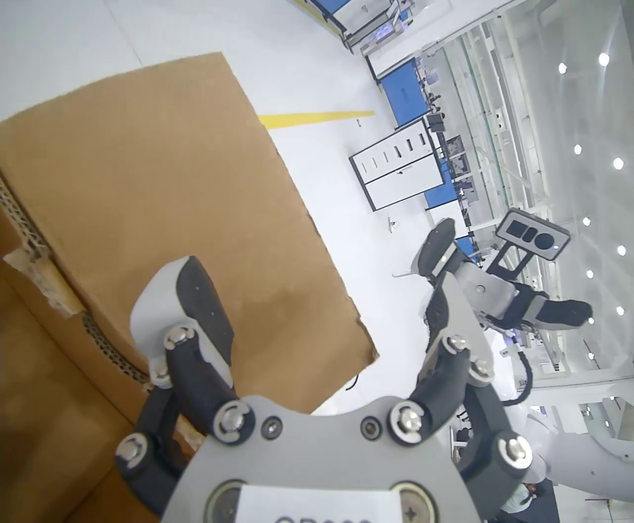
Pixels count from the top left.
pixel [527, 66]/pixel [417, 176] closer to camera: Pixel [417, 176]
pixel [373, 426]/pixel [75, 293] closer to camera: Pixel [373, 426]
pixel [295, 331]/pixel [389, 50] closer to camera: Pixel [295, 331]
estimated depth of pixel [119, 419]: 21 cm
